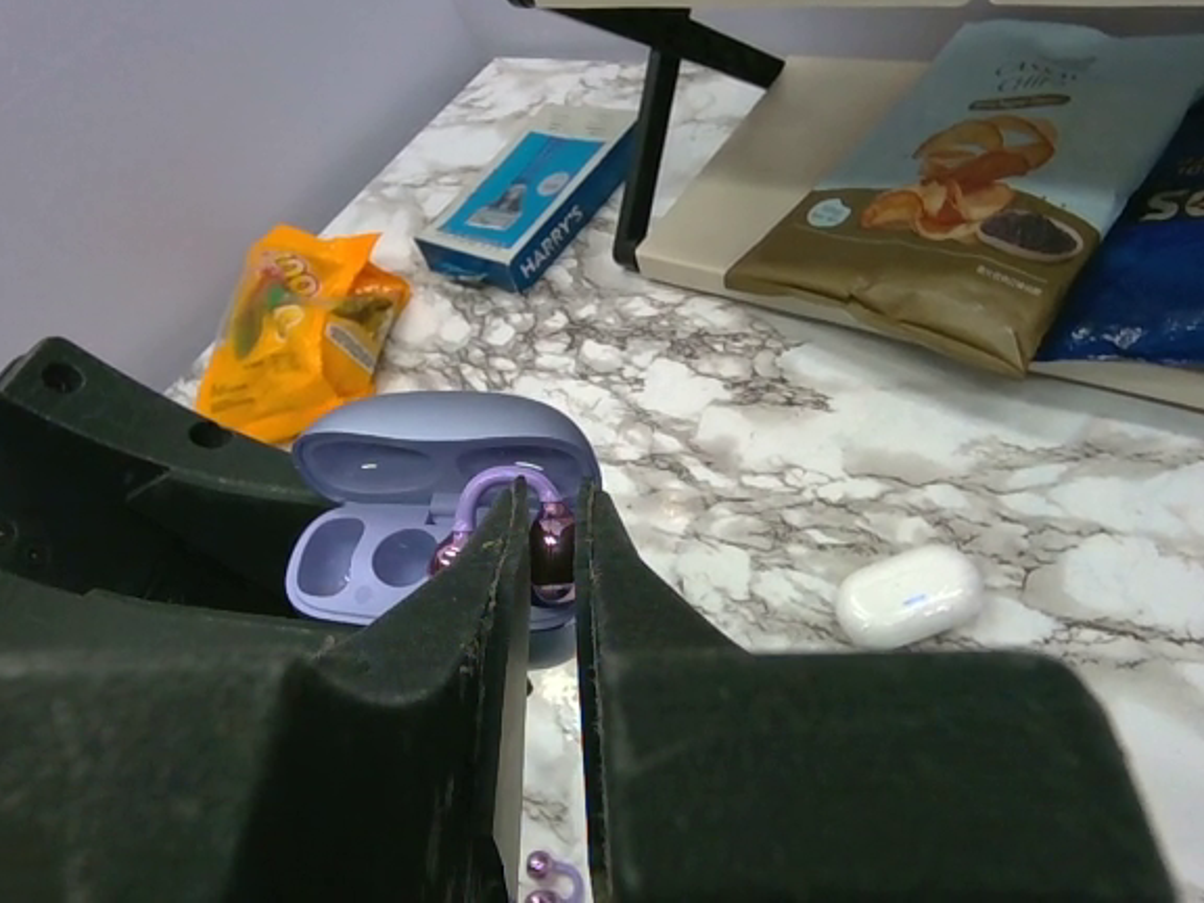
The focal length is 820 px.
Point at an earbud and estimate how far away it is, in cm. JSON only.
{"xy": [554, 527], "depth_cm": 14.3}
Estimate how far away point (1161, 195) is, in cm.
43.2
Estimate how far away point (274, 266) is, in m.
0.637
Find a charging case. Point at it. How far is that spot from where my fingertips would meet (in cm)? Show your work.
Where the fingertips would meet: pixel (557, 514), depth: about 14.9 cm
Charging case: pixel (391, 458), depth: about 16.3 cm
Ahead = object depth - fingertip depth = 16.3 - 14.9 = 1.4 cm
Right of the fingertips: about -3.3 cm
Down from the fingertips: about -0.9 cm
Total distance = sqrt(ahead^2 + right^2 + down^2) = sqrt(1.4^2 + (-3.3)^2 + (-0.9)^2) = 3.7 cm
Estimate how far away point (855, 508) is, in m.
0.434
